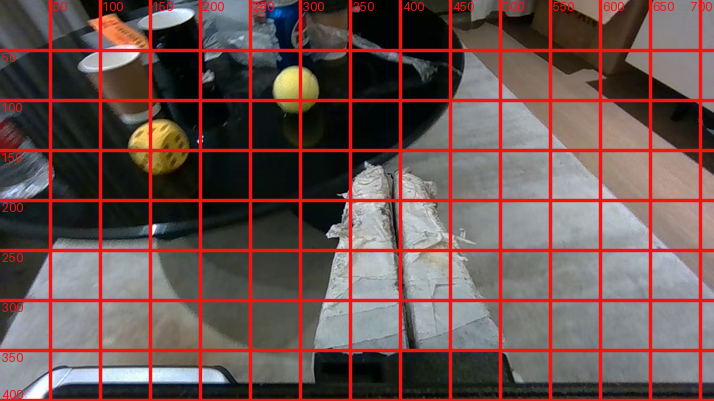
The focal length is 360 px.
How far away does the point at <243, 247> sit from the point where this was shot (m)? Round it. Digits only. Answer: 0.92
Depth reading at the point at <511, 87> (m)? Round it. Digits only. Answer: 1.37
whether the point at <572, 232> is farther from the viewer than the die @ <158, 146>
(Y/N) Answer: Y
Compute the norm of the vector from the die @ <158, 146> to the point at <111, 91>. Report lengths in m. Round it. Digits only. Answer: 0.17
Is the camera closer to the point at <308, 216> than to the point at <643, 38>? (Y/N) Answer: Y
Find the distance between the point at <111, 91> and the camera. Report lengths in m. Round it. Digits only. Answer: 0.52
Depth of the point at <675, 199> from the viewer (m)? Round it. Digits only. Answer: 0.94
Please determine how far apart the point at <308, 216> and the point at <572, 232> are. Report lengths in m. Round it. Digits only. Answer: 0.67
